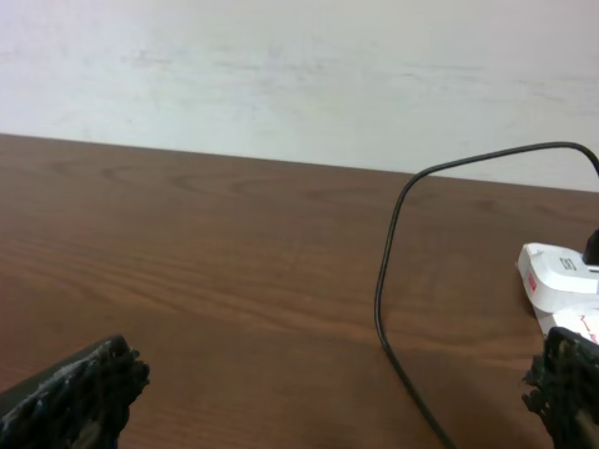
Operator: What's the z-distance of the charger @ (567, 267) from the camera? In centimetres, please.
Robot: 30.8 cm
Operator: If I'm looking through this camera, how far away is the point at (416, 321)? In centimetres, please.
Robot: 33.2 cm
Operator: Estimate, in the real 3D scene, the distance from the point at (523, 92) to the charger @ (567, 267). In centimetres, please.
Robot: 30.7 cm
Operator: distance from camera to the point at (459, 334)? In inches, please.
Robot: 12.5 in
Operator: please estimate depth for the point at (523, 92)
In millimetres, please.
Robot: 515 mm
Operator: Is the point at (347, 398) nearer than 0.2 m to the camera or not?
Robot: no
